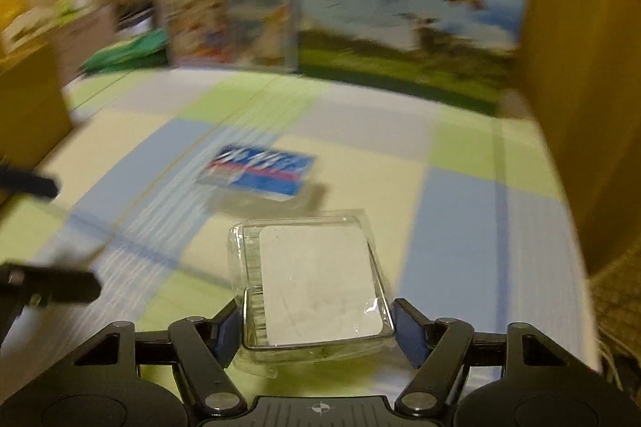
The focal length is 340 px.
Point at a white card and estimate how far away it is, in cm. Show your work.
Position in the image: (317, 278)
Edges: (262, 287), (372, 277)
Span in the image = sqrt((372 - 262)^2 + (287 - 277)^2) = 110 px
Real span: about 4.4 cm
Depth = focal length * real span / span in the image = 340 * 4.4 / 110 = 13.6 cm
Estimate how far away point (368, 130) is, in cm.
33.4
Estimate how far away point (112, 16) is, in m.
1.00
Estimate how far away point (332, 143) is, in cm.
31.6
